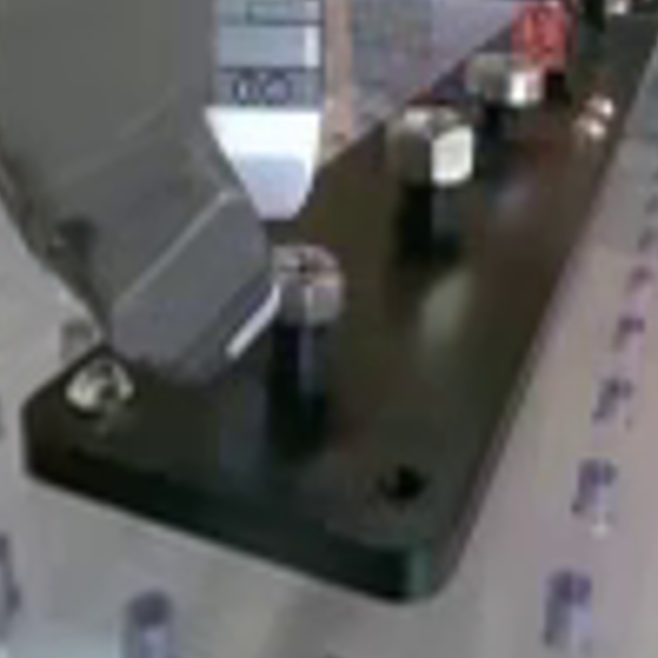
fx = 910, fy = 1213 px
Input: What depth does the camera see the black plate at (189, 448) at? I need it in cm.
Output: 13.8 centimeters
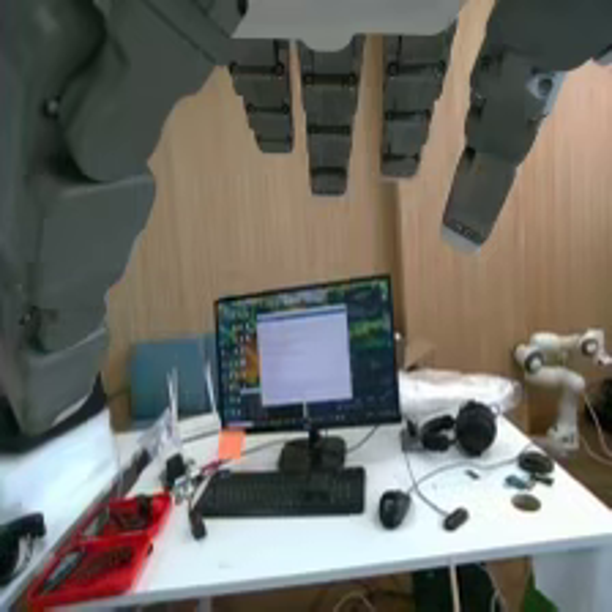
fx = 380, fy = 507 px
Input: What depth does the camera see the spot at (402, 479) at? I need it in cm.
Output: 98.2 centimeters
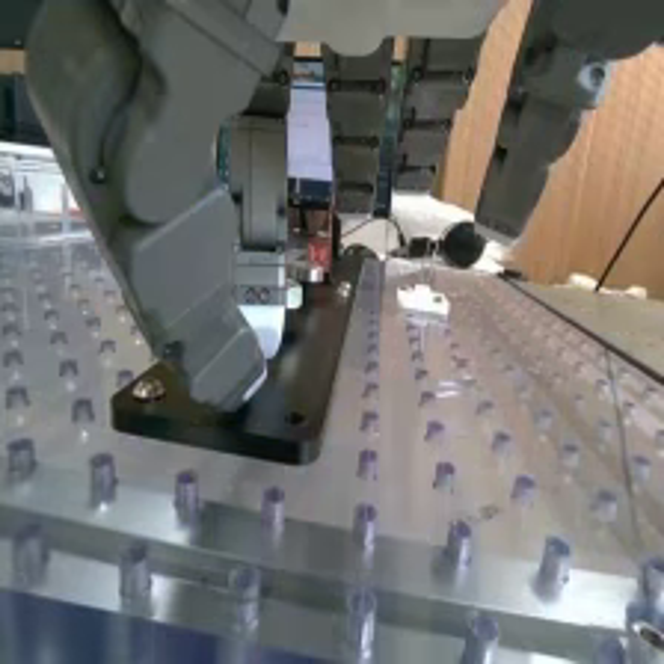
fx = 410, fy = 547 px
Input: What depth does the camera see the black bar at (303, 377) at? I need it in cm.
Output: 16.1 centimeters
